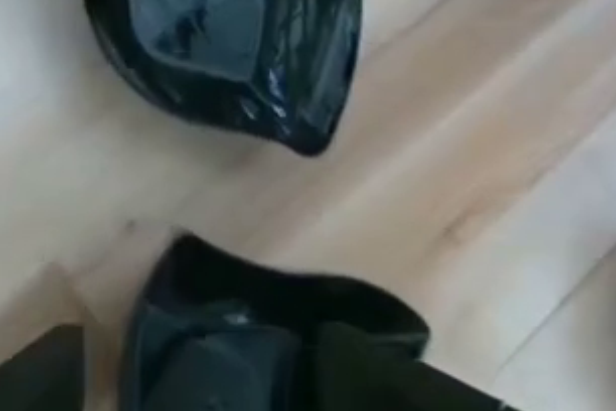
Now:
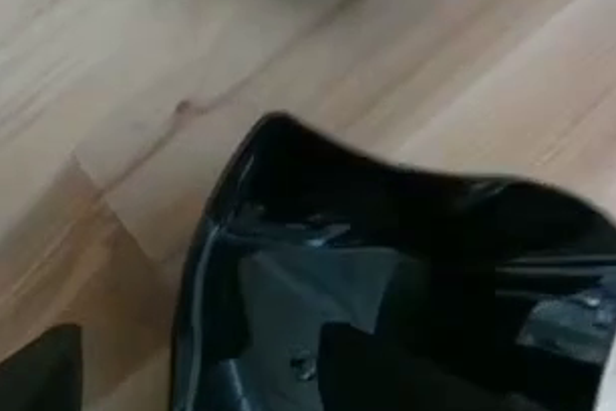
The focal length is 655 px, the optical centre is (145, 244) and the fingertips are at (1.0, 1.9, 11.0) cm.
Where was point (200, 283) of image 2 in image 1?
[139, 345]
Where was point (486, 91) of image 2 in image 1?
[335, 220]
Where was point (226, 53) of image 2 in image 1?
[158, 191]
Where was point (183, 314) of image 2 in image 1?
[126, 367]
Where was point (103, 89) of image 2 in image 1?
[76, 212]
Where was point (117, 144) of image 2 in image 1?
[85, 249]
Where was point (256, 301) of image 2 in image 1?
[178, 360]
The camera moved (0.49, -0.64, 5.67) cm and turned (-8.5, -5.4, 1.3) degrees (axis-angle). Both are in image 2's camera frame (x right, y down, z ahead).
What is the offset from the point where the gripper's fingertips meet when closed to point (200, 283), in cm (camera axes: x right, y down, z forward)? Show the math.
In image 1: (139, 345)
Lens distortion: small
Corrected for the turn = (139, 345) rotated by (8.5, 5.4, -1.3) degrees = (202, 247)
Parallax in y = 247 − 283 = -36 px
Pixels from centre = 247 − 244 = 3 px
Depth = (focal length × move down − pixels from centre × move ahead) ÷ parallax = (655 × (-0.64) − 3 × 5.67) ÷ (-36) = (-419.2 − 17.01) ÷ (-36) = -436.21 ÷ (-36) = 12.1 cm
Right of the camera = (x − centre x) × depth ÷ focal length = (200 − 145) × 12.1 ÷ 655 = 1.0 cm
Down from the camera = (y − centre y) × depth ÷ focal length = (283 − 244) × 12.1 ÷ 655 = 0.7 cm
From the fingertips = (right, down, depth) − fingertips = (1.0, 0.7, 12.1) − (1.0, 1.9, 11.0) = (0.0, -1.2, 1.1) cm
Would closing now pinch that exact spot? maybe
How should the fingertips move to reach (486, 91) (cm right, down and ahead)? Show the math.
In image 1: (335, 220)
Lens distortion: small
Corrected for the turn = (335, 220) rotated by (8.5, 5.4, -1.3) degrees = (406, 114)
Parallax in x = 406 − 486 = -80 px
Pixels from centre = 406 − 145 = 261 px
Depth = (focal length × move right − pixels from centre × move ahead) ÷ parallax = (655 × 0.49 − 261 × 5.67) ÷ (-80) = (320.95 − 1479.87) ÷ (-80) = -1158.92 ÷ (-80) = 14.5 cm
Right of the camera = (x − centre x) × depth ÷ focal length = (486 − 145) × 14.5 ÷ 655 = 7.5 cm
Down from the camera = (y − centre y) × depth ÷ focal length = (91 − 244) × 14.5 ÷ 655 = -3.4 cm
From the fingertips = (right, down, depth) − fingertips = (7.5, -3.4, 14.5) − (1.0, 1.9, 11.0) = (6.5, -5.3, 3.5) cm
Would closing now pinch that exact spot? no
